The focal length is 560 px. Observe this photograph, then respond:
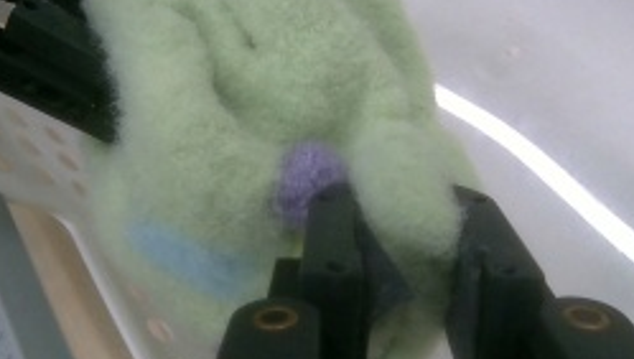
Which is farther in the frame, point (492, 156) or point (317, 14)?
point (492, 156)

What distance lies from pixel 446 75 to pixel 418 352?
0.397 ft

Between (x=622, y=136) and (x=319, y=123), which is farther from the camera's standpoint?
(x=622, y=136)

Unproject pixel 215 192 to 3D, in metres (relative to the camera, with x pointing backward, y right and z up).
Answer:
(-0.098, -0.018, -0.002)

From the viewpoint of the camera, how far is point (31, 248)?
0.794 ft

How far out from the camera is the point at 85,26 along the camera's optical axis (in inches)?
4.39

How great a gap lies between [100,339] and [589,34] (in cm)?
20.4

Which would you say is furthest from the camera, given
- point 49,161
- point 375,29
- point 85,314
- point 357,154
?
point 85,314

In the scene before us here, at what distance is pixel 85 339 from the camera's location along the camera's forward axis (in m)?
0.214

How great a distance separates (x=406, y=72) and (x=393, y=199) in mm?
43

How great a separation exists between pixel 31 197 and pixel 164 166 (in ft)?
0.224

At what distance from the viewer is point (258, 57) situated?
0.348 feet

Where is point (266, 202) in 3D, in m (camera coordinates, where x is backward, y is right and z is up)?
(-0.100, -0.009, -0.004)

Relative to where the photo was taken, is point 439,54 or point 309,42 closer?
point 309,42

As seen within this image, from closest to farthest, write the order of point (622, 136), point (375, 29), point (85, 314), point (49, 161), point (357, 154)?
point (357, 154) < point (375, 29) < point (622, 136) < point (49, 161) < point (85, 314)

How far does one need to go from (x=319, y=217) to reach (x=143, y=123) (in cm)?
4.9

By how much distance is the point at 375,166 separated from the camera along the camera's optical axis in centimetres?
9.3

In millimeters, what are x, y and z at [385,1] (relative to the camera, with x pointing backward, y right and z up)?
(-126, 16, 40)

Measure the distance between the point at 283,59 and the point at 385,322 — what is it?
0.050 m

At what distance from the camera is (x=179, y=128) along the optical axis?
0.115m

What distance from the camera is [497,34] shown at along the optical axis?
189 mm

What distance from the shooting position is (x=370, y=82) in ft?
0.335

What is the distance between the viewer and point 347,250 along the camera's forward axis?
0.256 feet
